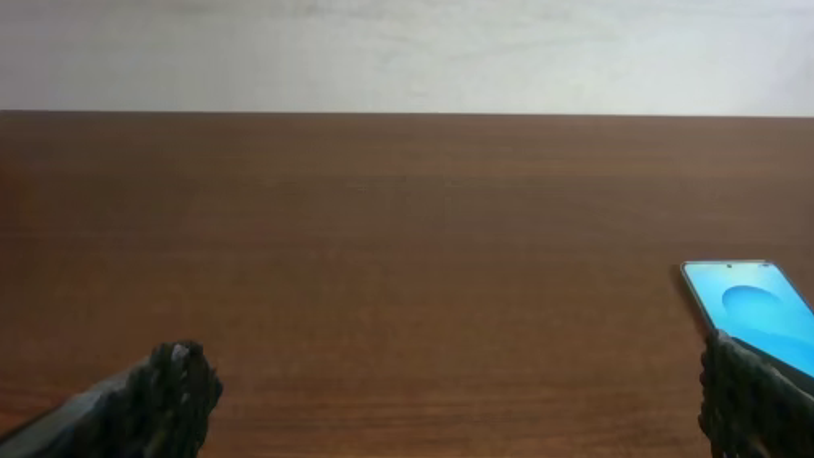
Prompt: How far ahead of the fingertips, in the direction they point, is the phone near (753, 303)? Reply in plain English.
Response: Approx. 19.9 cm.

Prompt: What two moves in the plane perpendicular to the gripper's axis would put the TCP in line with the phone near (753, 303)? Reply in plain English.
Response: Move the gripper 19.0 cm right and 14.9 cm down.

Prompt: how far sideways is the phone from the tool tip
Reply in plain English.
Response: My estimate is 19.0 cm right.

